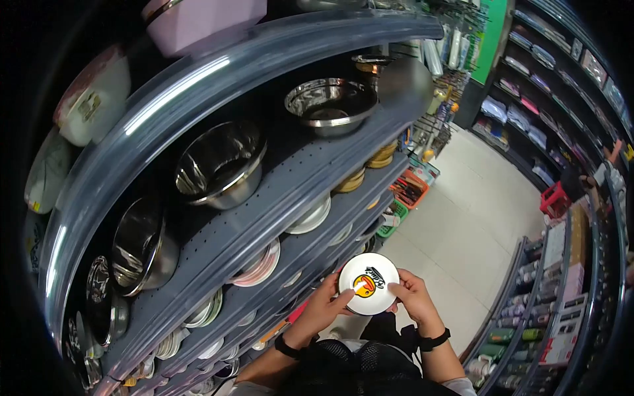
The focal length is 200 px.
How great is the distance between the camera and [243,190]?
320 millimetres

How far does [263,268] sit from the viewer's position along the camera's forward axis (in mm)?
442

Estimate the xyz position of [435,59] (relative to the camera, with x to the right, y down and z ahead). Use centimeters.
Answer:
(34.7, -50.0, 49.0)

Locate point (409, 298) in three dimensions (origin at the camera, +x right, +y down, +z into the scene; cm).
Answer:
(14.5, 17.5, 33.8)

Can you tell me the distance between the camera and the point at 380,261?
0.415 meters

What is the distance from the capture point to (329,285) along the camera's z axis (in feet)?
1.238

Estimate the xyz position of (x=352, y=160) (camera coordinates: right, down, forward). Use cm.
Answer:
(3.7, -9.0, 39.2)

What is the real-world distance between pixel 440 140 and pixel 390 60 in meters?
1.105

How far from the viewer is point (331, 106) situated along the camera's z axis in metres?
0.421

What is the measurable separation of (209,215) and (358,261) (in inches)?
12.15

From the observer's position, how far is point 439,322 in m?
0.323

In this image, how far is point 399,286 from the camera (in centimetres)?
38.5

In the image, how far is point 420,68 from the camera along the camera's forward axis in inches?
18.11

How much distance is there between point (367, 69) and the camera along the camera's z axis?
398 mm

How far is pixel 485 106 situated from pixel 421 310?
9.798ft
